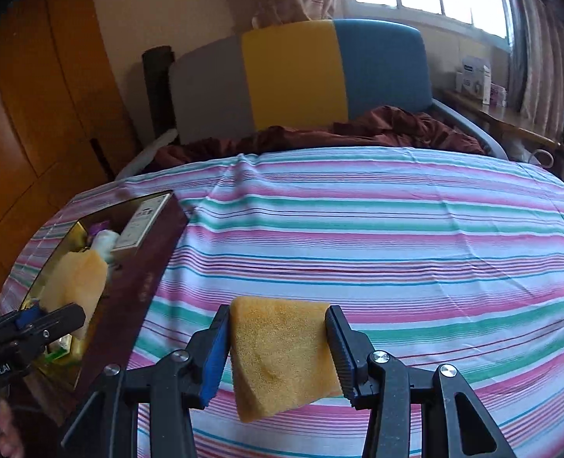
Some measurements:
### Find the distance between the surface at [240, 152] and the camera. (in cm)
50.5cm

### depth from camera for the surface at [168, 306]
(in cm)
21.4cm

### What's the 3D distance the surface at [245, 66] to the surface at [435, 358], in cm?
102.6cm

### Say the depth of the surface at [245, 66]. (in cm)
78.3cm

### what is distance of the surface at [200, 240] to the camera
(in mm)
281mm

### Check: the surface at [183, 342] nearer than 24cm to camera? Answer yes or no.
yes

